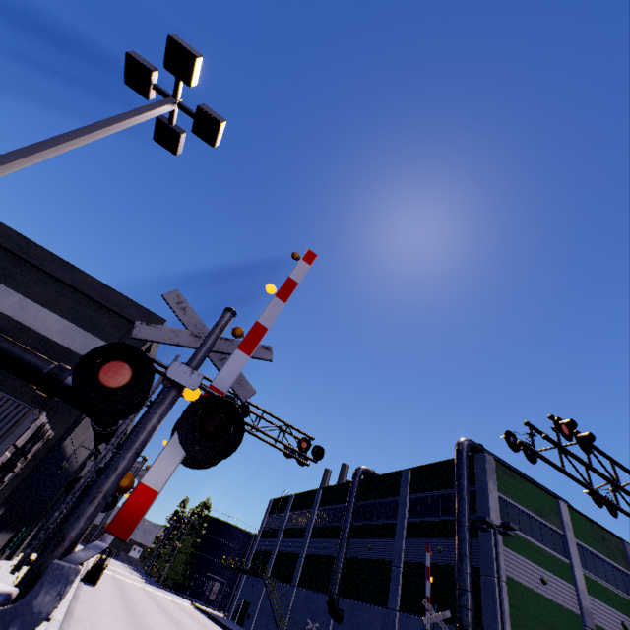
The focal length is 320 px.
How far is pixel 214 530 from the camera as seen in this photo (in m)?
62.5

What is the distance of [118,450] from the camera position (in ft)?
38.7

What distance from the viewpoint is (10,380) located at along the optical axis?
1230cm

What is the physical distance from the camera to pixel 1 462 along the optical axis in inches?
314

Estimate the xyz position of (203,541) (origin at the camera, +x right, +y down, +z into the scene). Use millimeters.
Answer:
(-21725, 44119, 61250)

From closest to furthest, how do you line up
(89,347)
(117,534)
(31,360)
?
(117,534) < (31,360) < (89,347)

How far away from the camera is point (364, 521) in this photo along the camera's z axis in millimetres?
30438

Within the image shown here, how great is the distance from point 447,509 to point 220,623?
2939 cm

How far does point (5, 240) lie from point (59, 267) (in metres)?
2.39

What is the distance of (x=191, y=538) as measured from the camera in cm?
5866

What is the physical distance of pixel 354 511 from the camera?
103 feet

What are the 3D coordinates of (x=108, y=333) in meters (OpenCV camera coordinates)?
(-9.78, 0.86, 14.95)

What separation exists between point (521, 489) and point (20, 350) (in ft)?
102

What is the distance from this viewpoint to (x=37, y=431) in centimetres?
915

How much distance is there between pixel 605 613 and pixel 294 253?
3313 cm

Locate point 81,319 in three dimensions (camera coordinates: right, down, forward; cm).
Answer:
(-1088, 21, 1466)

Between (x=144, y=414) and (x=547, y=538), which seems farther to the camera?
(x=547, y=538)

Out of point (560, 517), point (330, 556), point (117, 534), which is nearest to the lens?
point (117, 534)

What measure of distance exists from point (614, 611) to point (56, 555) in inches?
1389

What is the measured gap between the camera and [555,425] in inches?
380

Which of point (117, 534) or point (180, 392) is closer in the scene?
point (117, 534)

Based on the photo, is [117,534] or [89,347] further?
[89,347]

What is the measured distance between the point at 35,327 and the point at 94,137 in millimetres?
11860
